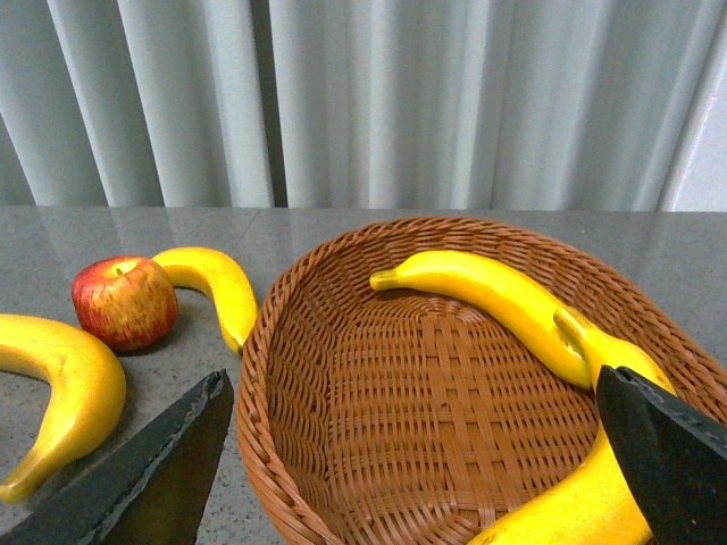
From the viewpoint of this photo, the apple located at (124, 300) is 33 cm away.
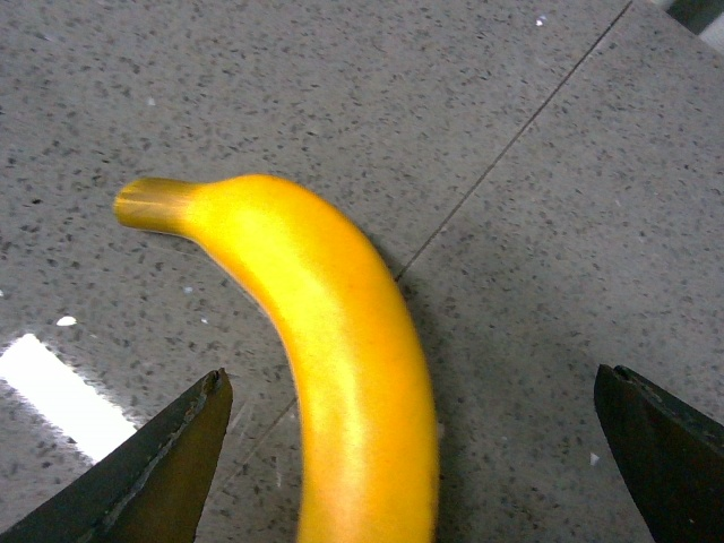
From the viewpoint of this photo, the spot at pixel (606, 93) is 19 cm away.
